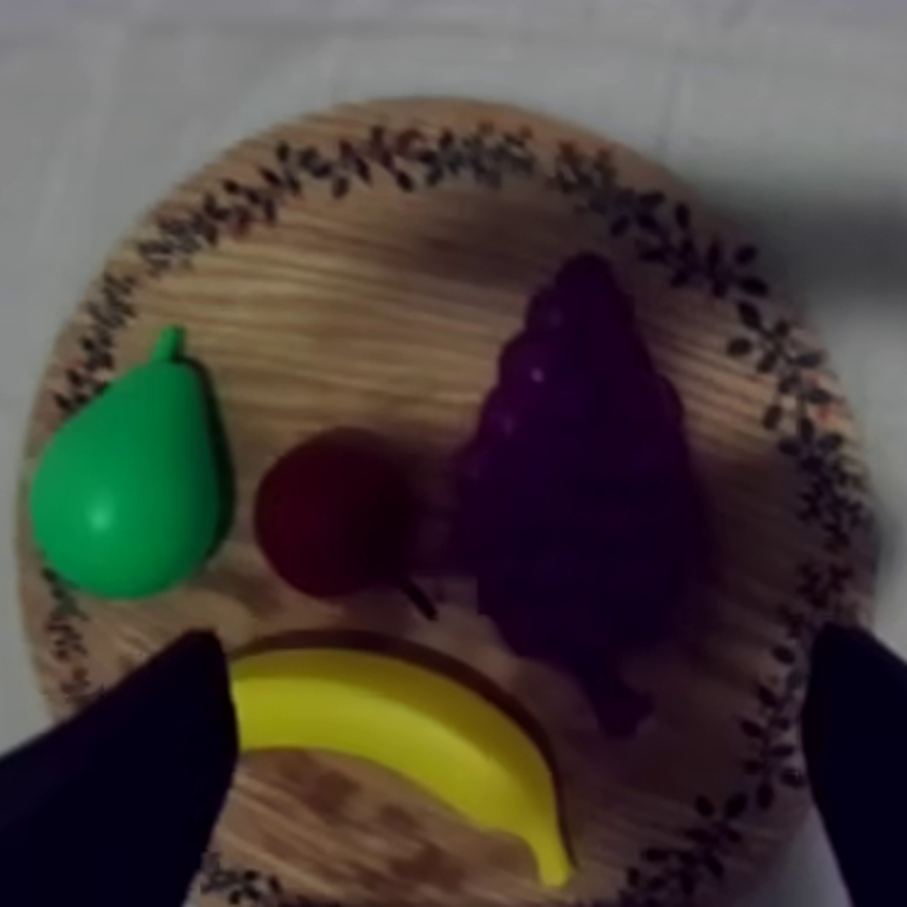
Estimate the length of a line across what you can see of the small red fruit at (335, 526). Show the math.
True size ≈ 5.0 cm
Opposite edges: (256, 538), (416, 515)
Apparent size = sqrt((416 - 256)^2 + (538 - 515)^2) = 162 px
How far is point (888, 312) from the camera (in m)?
0.27
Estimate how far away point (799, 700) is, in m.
0.27
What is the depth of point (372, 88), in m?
0.31
